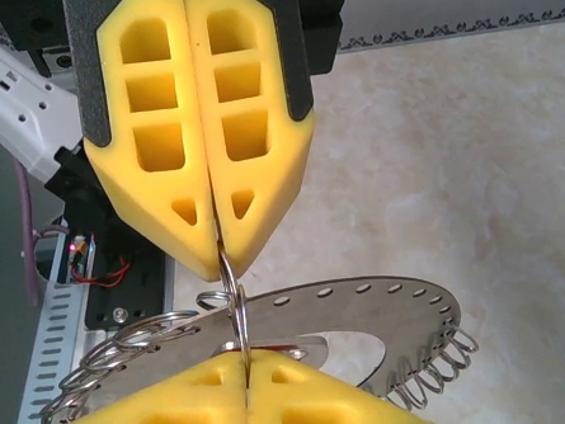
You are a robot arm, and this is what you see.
between point (158, 15) and point (382, 95) which is further from camera
=> Looks like point (382, 95).
I'd like to know which is nearer the camera: point (212, 47) or point (325, 382).
=> Point (325, 382) is closest.
distance camera point (118, 13)
Answer in mm.
=> Somewhere near 104mm.
What's the z-distance of point (311, 320) from the camera? Answer in mm.
=> About 128mm from the camera.
Depth estimate for point (112, 135), please. Answer in mm.
=> About 103mm from the camera.
Give me the direct distance from point (311, 320) to point (325, 382). Answer in mm.
=> Straight line: 50mm.
